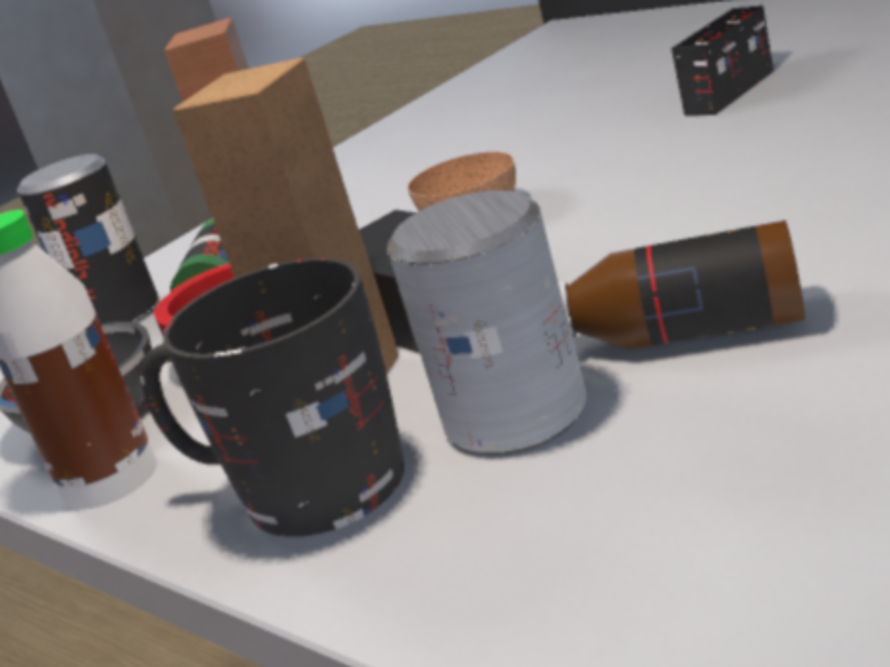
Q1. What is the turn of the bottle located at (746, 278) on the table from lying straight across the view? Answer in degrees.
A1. approx. 8°

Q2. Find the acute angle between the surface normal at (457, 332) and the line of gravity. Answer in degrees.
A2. approx. 90°

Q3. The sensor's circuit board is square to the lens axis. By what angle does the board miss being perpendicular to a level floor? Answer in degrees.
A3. approx. 25°

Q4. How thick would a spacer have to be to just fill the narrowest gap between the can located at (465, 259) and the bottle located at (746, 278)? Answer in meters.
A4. approx. 0.010 metres

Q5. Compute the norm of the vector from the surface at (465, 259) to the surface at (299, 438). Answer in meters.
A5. approx. 0.108 metres

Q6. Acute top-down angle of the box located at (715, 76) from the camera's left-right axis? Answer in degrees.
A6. approx. 49°

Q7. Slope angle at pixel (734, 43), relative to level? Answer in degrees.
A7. approx. 90°

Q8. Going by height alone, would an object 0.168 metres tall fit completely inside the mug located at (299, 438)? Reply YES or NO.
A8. NO

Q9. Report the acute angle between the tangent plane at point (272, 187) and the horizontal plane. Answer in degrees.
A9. approx. 90°

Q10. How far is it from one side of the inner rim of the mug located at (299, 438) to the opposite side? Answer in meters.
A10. approx. 0.091 metres

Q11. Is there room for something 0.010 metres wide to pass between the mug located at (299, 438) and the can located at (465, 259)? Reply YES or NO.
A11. YES

